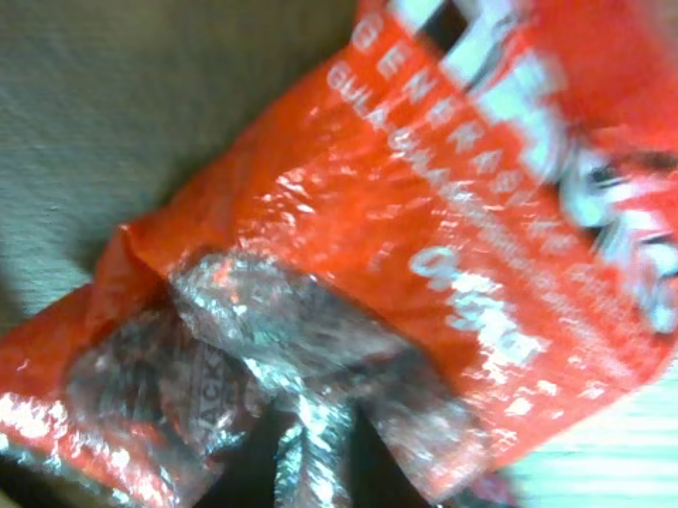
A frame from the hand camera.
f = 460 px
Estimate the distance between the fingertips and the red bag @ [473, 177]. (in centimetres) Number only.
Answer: 5.9
